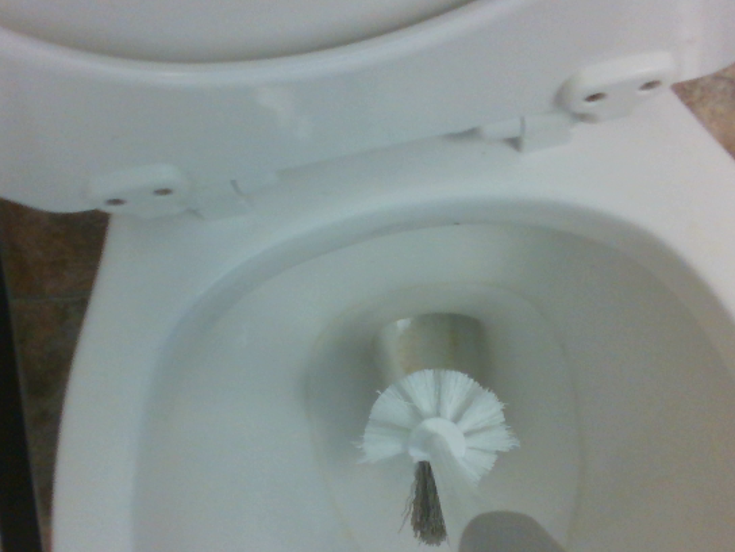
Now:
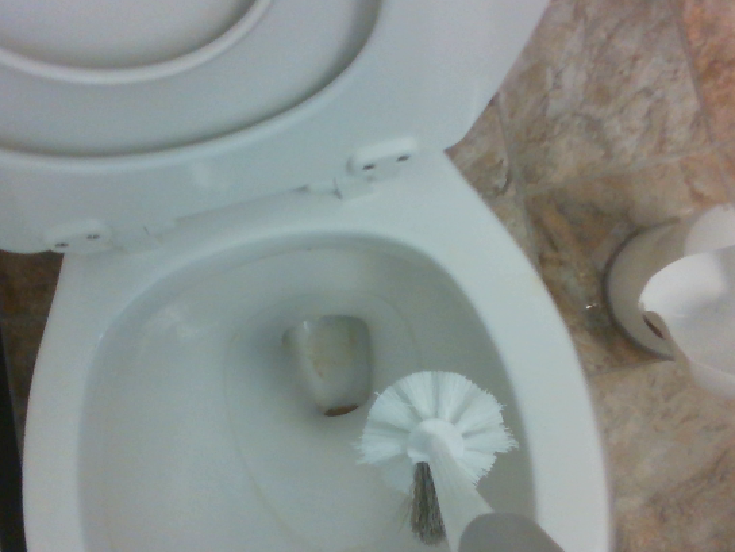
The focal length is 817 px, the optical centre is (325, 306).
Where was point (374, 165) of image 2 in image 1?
[604, 94]
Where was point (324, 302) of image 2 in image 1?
[432, 296]
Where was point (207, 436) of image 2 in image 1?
[282, 467]
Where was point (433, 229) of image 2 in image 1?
[659, 197]
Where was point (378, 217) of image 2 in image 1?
[575, 177]
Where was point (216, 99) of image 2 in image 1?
out of view
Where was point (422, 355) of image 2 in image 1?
[571, 371]
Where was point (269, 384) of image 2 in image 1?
[353, 398]
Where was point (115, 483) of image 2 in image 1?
[169, 538]
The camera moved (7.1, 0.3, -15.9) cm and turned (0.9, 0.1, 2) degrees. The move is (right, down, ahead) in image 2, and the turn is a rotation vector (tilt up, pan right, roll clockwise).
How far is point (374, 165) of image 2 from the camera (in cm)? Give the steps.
In image 1: (604, 94)
Lens distortion: small
With the camera's turn undone = (604, 94) rotated by (-0.9, -0.1, -2) degrees = (594, 98)
Shift in x = 594 - 374 = 220 px
Pixels from centre = 594 - 325 = 269 px
Depth = (focal length * move right - pixels from centre * move ahead) / shift = (817 * 7.1 - 269 * (-15.9)) / 220 = (5800.7 - (-4277.1)) / 220 = 10077.8 / 220 = 45.8 cm
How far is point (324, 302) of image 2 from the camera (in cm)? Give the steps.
In image 1: (432, 296)
Lens distortion: small
With the camera's turn undone = (432, 296) rotated by (-0.9, -0.1, -2) degrees = (430, 305)
Shift in x = 430 - 324 = 106 px
Pixels from centre = 430 - 325 = 105 px
Depth = (focal length * move right - pixels from centre * move ahead) / shift = (817 * 7.1 - 105 * (-15.9)) / 106 = (5800.7 - (-1669.5)) / 106 = 7470.2 / 106 = 70.5 cm
